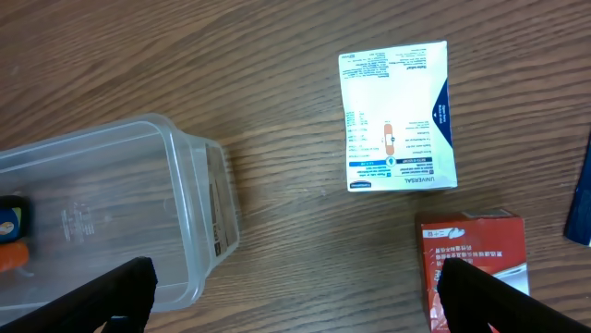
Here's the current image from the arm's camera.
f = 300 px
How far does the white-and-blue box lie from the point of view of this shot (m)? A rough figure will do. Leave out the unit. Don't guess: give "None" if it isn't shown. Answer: 0.23
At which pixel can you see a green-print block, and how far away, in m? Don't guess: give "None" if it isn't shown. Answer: None
